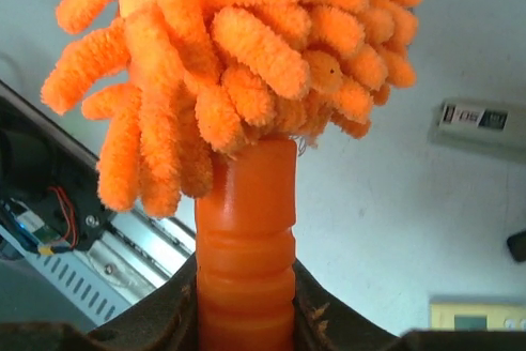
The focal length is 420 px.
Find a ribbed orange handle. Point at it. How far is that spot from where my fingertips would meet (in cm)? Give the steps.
Where the fingertips would meet: at (248, 261), depth ≈ 14.9 cm
Ribbed orange handle: at (246, 217), depth ≈ 9.1 cm
Forward = object depth - fingertip depth = 9.1 - 14.9 = -5.8 cm
Right of the fingertips ≈ 0.0 cm
Down from the fingertips ≈ -1.6 cm
Distance = √(forward² + right² + down²) = √((-5.8)² + 0.0² + (-1.6)²) = 6.0 cm
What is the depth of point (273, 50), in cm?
7.0
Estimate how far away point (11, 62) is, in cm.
45.2
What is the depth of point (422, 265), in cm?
34.2
